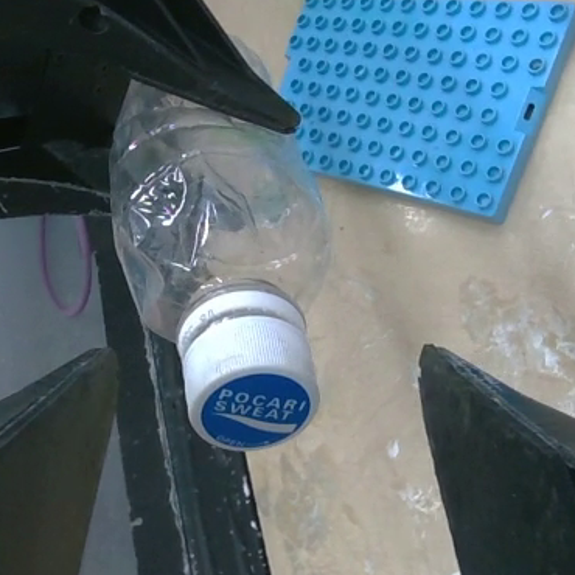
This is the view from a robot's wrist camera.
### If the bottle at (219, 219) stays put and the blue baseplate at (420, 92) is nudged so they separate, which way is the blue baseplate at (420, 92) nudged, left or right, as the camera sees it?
Right

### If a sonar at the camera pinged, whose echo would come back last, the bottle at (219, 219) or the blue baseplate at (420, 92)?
The blue baseplate

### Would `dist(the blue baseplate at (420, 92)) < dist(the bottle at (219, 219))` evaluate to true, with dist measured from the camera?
No

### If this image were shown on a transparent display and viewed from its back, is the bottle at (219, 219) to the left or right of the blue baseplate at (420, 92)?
Right

